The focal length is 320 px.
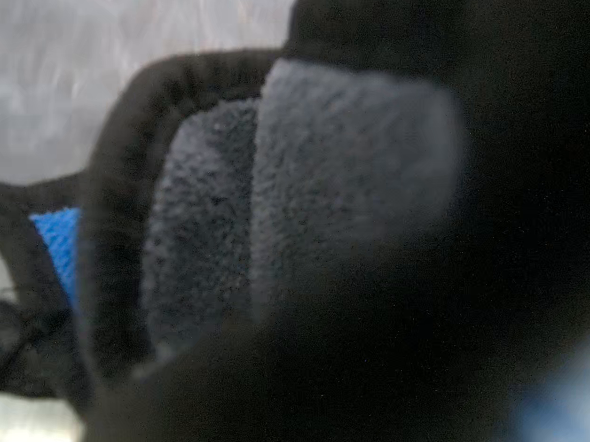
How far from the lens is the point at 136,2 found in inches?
3.59

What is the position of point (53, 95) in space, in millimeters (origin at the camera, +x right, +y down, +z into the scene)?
(-69, -34, 82)

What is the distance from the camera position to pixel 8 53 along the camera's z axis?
0.08 meters

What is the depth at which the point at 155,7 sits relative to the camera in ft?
0.31

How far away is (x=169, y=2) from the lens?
96 mm

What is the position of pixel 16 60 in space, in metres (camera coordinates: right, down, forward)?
(-0.077, -0.042, 0.078)

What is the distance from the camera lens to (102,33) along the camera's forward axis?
8.7 centimetres

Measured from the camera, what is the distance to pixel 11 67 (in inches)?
3.03

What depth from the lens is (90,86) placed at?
0.09 metres

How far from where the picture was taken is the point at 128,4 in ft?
0.30

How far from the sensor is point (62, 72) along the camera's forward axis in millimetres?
83

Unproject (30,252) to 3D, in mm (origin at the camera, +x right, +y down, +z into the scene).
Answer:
(-67, 7, 70)
